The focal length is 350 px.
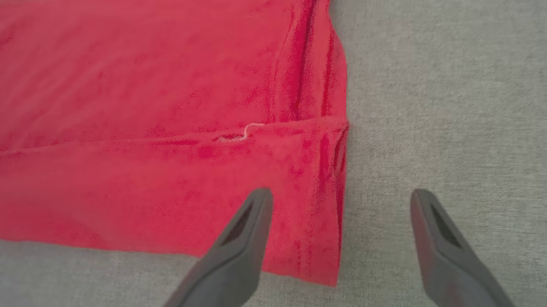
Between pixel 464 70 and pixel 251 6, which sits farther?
pixel 251 6

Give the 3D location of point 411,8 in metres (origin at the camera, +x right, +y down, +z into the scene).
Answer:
(0.093, -0.100, 0.221)

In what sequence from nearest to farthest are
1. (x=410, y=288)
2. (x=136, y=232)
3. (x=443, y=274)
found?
1. (x=443, y=274)
2. (x=410, y=288)
3. (x=136, y=232)

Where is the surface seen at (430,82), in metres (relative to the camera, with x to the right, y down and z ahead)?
(0.093, -0.042, 0.194)

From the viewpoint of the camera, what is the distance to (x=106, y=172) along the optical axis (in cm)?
23.3

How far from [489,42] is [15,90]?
0.37 meters

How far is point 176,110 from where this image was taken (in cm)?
25.0

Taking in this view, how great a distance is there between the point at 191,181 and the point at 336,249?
0.09m

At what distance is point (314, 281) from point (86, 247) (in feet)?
0.49

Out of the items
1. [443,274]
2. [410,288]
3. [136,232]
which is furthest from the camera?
[136,232]

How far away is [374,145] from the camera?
191mm

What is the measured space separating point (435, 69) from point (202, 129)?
0.496 ft

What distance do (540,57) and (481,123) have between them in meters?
0.06

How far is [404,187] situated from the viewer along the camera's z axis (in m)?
0.18

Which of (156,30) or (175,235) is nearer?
(175,235)

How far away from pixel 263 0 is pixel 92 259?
210mm

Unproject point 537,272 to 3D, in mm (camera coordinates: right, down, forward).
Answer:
(119, 55, 141)

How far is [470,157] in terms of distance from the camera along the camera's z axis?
0.556ft

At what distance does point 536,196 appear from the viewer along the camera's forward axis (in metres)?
0.15

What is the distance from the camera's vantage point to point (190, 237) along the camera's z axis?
20.4cm

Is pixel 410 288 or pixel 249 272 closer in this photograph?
pixel 249 272

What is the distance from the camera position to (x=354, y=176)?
0.19 meters

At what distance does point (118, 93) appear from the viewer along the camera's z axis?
27.8 cm
